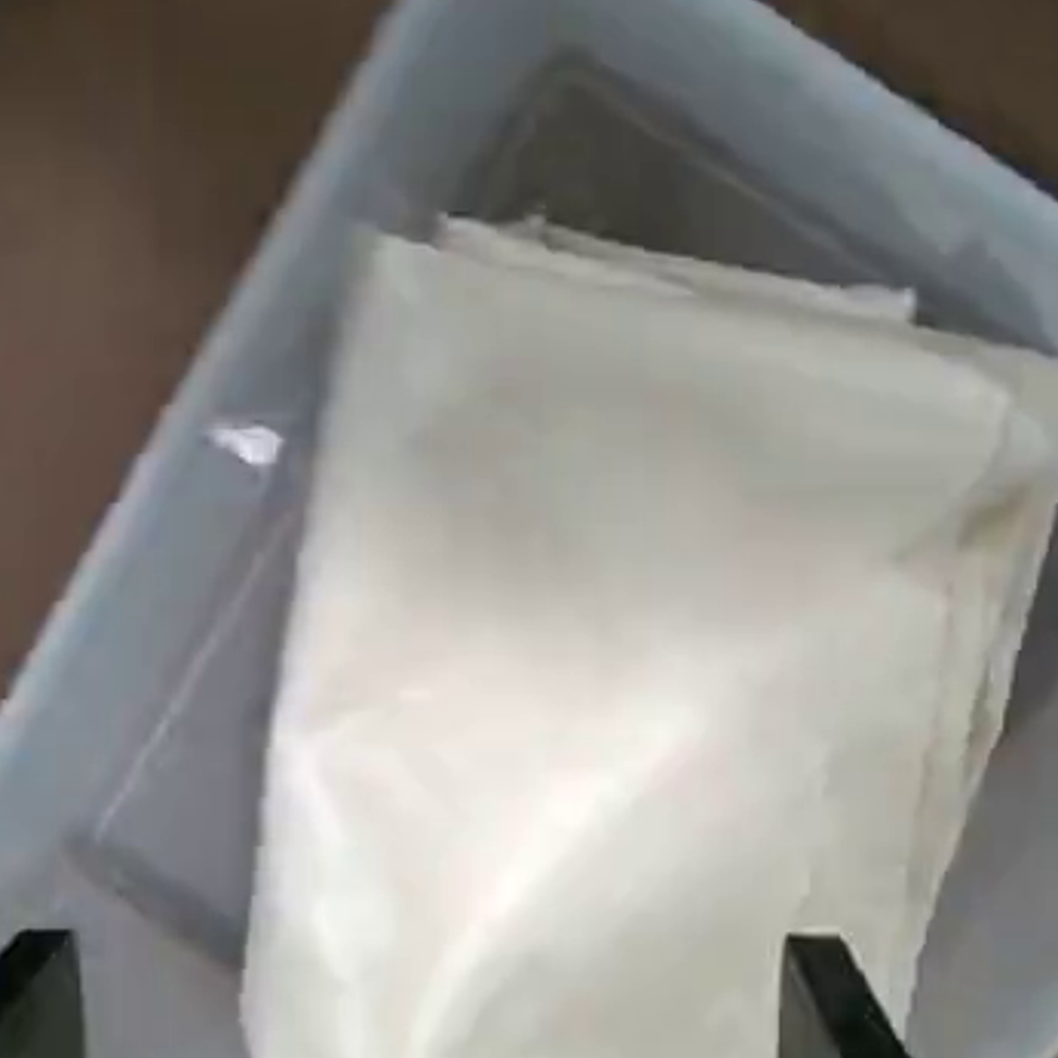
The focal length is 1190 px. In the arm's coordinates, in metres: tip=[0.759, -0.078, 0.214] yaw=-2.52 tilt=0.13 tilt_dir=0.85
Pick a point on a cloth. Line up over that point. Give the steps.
Cloth: pixel (670, 559)
Going straight down, the gripper lands at: (551, 688)
Offset right in the picture ≈ 0.028 m
Offset up in the picture ≈ 0.033 m
Picture right, in the arm's axes = (cos(yaw), sin(yaw)) = (cos(-2.52), sin(-2.52)) = (-0.813, -0.582)
Picture up, in the arm's axes = (-sin(yaw), cos(yaw)) = (0.582, -0.813)
Move = offset right × picture right + offset up × picture up = 0.028 × (-0.813, -0.582) + 0.033 × (0.582, -0.813) = (-0.004, -0.043) m
Goal = tip + move = (0.759, -0.078) + (-0.004, -0.043) = (0.755, -0.121) m
Length of the move = √((-0.004)² + (-0.043)²) = 0.043 m
Already lined up (within 0.02 m)? 0.043 ≥ 0.02, so no
